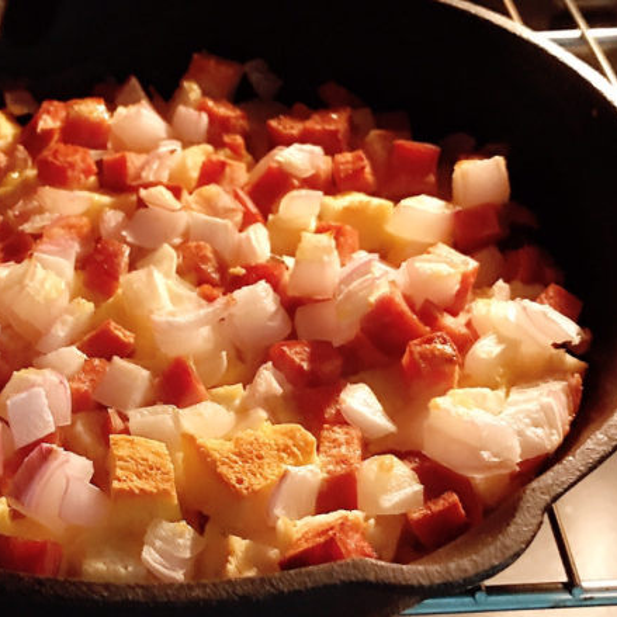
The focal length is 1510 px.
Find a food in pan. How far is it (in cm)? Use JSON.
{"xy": [177, 335], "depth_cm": 40.3}
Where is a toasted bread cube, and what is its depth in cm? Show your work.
Pixel: (242, 472)
Opposite edges: (186, 506), (309, 433)
Apparent span = √((309 - 186)² + (506 - 433)²) = 143 px
Real span ≈ 3.5 cm
Depth = focal length · real span / apparent span = 1510 · 3.5 / 143 = 37.0 cm
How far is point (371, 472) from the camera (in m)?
0.370
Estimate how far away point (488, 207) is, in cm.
43.6
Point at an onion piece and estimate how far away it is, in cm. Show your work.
Pixel: (471, 433)
Opposite edges: (429, 405), (517, 461)
Apparent span = √((517 - 429)² + (461 - 405)²) = 104 px
Real span ≈ 2.6 cm
Depth = focal length · real span / apparent span = 1510 · 2.6 / 104 = 37.8 cm
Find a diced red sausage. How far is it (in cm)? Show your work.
Pixel: (326, 546)
Opposite edges: (278, 560), (364, 537)
Apparent span = √((364 - 278)² + (560 - 537)²) = 89 px
Real span ≈ 2.0 cm
Depth = focal length · real span / apparent span = 1510 · 2.0 / 89 = 33.9 cm
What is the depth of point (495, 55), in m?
0.453
